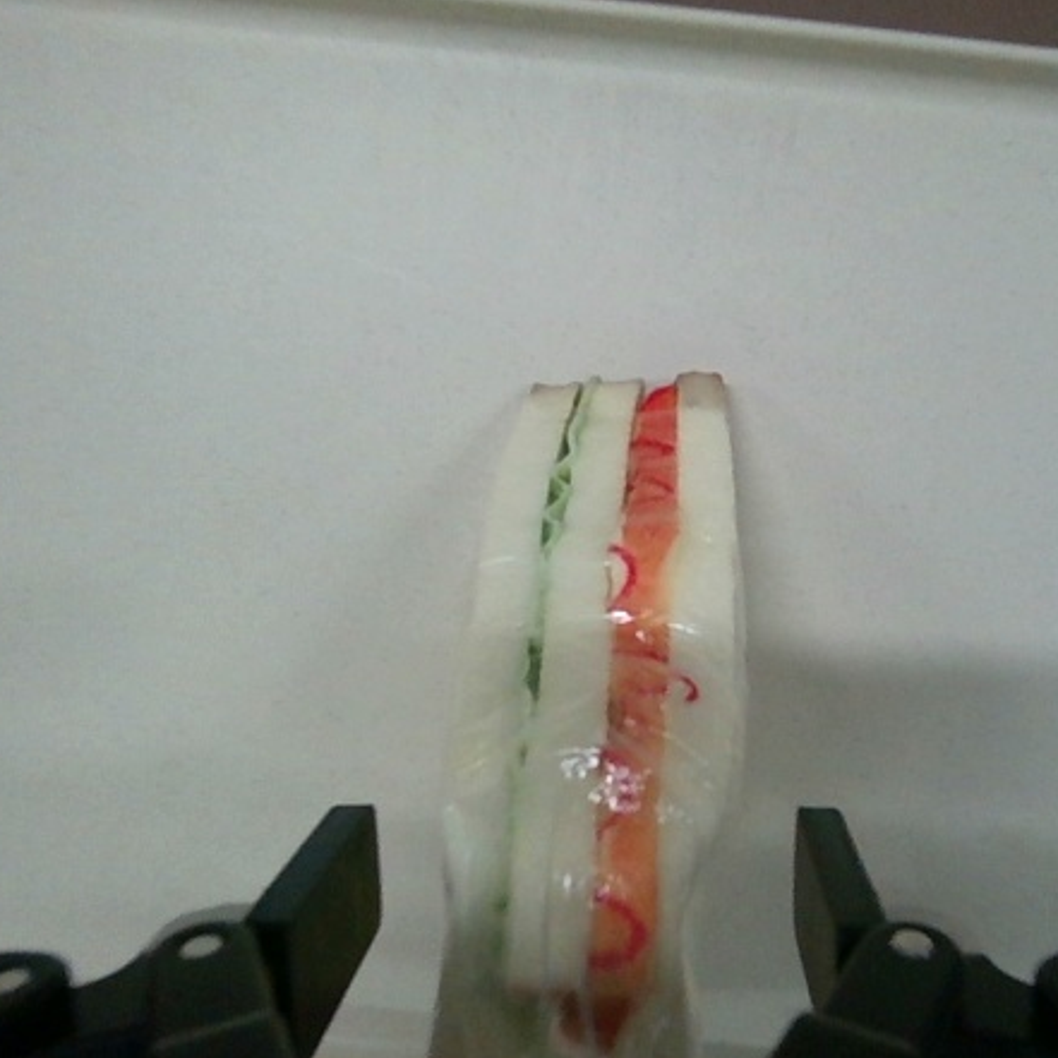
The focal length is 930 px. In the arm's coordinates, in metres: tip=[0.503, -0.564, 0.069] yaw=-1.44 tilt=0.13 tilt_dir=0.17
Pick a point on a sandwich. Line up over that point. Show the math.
Sandwich: at (596, 747)
Where the gripper would land: (592, 838)
Offset right in the picture ≈ 0.003 m
Offset up in the picture ≈ 0.020 m
Picture right, in the arm's axes = (cos(yaw), sin(yaw)) = (cos(-1.44), sin(-1.44)) = (0.130, -0.991)
Picture up, in the arm's axes = (-sin(yaw), cos(yaw)) = (0.991, 0.130)
Move = offset right × picture right + offset up × picture up = 0.003 × (0.130, -0.991) + 0.020 × (0.991, 0.130) = (0.020, 0.000) m
New position = tip + move = (0.503, -0.564) + (0.020, 0.000) = (0.523, -0.564) m
Length of the move = √(0.020² + 0.000²) = 0.02000 m
Already lined up (within 0.02 m)? 0.02000 ≥ 0.02, so no
